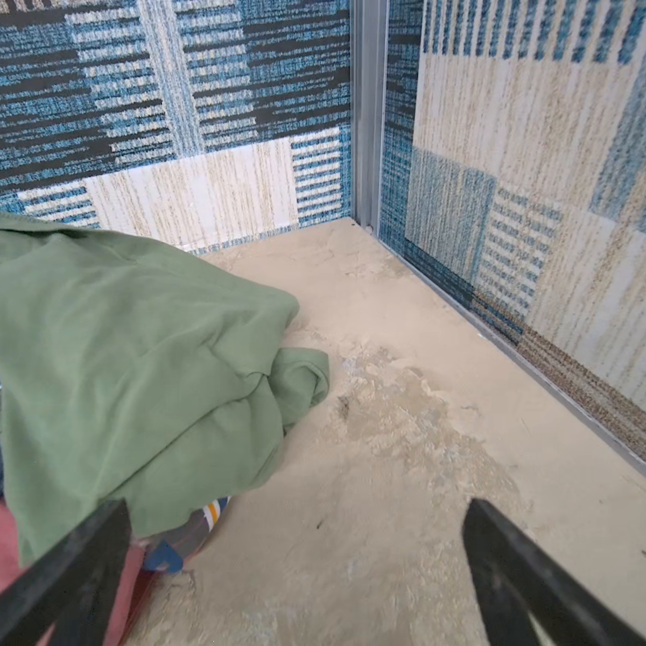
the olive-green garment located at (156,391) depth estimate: 0.170 metres
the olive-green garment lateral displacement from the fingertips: 0.063 metres left
